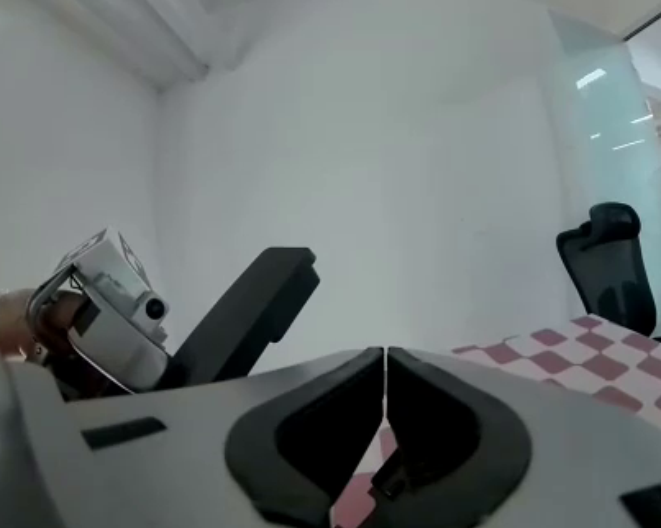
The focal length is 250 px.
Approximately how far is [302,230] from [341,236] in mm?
184

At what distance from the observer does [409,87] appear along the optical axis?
3.156 feet

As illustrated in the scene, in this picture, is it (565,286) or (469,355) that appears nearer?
(469,355)

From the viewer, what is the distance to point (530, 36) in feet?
2.47

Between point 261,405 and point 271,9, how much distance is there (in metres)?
1.78

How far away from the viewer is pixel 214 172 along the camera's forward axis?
1183mm

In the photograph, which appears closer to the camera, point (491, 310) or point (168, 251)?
point (491, 310)

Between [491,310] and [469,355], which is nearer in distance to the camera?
[469,355]

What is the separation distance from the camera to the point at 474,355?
51.5 cm

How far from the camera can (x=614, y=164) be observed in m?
0.79

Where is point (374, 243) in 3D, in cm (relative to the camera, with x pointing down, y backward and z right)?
(-9.0, -110.7, 19.7)

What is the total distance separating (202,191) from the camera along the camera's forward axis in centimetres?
120.6

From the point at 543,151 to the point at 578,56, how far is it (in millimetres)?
786

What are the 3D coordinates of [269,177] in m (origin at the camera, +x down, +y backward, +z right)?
(-0.396, -1.139, -0.297)

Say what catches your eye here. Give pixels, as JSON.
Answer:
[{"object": "black office chair", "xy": [622, 269]}]

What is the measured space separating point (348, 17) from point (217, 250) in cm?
140.1

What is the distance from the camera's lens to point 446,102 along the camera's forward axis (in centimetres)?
94.2

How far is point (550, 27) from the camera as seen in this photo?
0.69m
